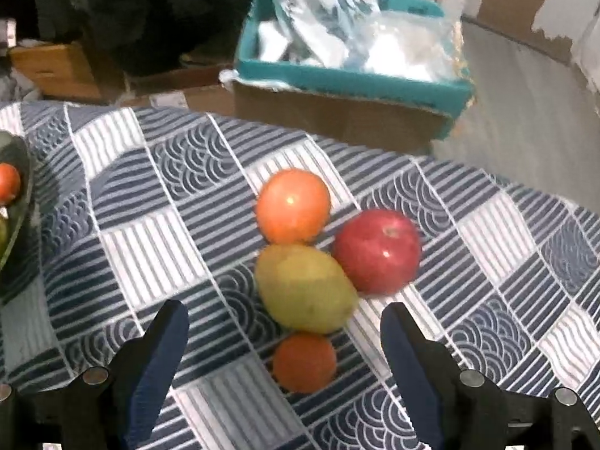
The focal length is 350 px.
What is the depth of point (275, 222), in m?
0.26
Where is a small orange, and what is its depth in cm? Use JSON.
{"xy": [304, 361], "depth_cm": 22.5}
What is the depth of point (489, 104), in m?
0.97
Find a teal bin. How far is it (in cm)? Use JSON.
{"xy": [345, 79], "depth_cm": 44.4}
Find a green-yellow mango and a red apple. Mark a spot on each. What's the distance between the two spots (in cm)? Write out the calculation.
Green-yellow mango: pixel (304, 287), depth ≈ 22.7 cm
Red apple: pixel (377, 251), depth ≈ 24.2 cm
Difference across the image ≈ 5.7 cm
Depth difference = 24.2 - 22.7 = 1.5 cm
Distance = √(difference across the image² + depth difference²) = √(5.7² + 1.5²) = 5.9 cm
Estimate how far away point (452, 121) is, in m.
0.49
